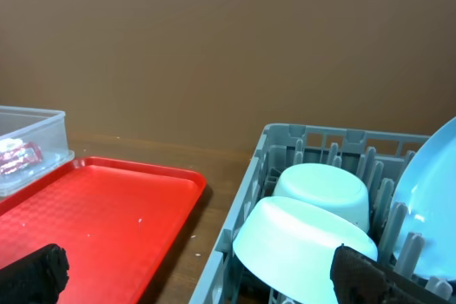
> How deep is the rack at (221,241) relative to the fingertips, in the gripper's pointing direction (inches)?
about 4.7 inches
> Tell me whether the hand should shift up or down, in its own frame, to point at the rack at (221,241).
down
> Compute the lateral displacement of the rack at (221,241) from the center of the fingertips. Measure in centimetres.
2.0 centimetres right
